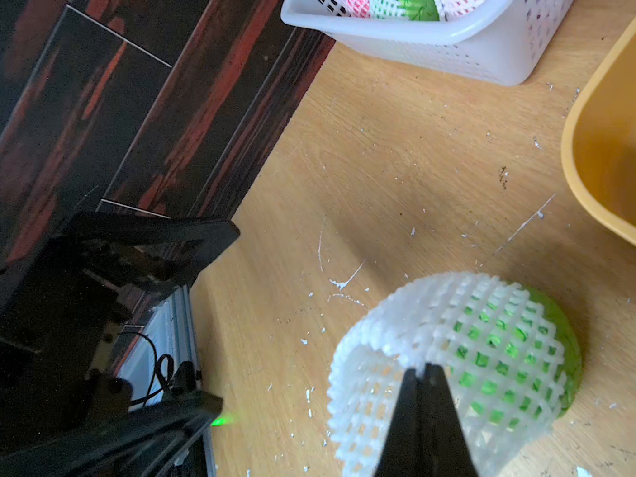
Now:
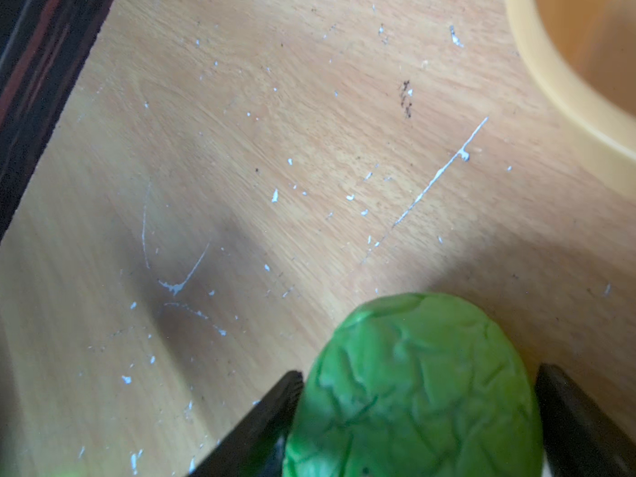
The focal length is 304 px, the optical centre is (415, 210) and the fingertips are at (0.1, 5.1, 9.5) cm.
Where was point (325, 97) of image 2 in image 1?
[449, 172]
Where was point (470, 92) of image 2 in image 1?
[545, 176]
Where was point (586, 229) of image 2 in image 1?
[616, 264]
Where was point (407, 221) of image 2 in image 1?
[502, 253]
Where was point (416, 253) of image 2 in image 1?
[507, 272]
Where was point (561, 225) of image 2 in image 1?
[600, 262]
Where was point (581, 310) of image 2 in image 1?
[611, 312]
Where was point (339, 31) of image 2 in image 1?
[460, 132]
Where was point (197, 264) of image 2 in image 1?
[357, 271]
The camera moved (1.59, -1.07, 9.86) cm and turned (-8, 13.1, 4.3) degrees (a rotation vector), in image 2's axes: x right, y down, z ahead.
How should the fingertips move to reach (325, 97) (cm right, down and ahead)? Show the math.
Match in image 1: (449, 172)
Lens distortion: small
Without the rotation = (449, 172) rotated by (8, -13.1, -4.3) degrees = (374, 128)
Parallax in x = 374 − 325 = 49 px
Pixels from centre = 374 − 415 = -41 px
Depth = (focal length × move right − pixels from centre × move ahead) ÷ parallax = (304 × 1.59 − (-41) × 9.86) ÷ 49 = (483.36 − (-404.26)) ÷ 49 = 887.62 ÷ 49 = 18.1 cm
Right of the camera ≈ -5.4 cm
Down from the camera ≈ -6.3 cm
Offset = (right, down, depth) − fingertips = (-5.4, -6.3, 18.1) − (0.1, 5.1, 9.5) = (-5.5, -11.4, 8.6) cm
Would closing now pinch that exact spot? no
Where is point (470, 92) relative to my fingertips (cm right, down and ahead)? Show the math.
Match in image 1: (545, 176)
Lens distortion: small, but non-square pixels can throw off triangulation
Depth ≈ 13.8 cm
Right of the camera ≈ 2.5 cm
Down from the camera ≈ -5.0 cm
Offset = (right, down, depth) − fingertips = (2.5, -5.0, 13.8) − (0.1, 5.1, 9.5) = (2.4, -10.1, 4.3) cm
Would closing now pinch that exact spot? no
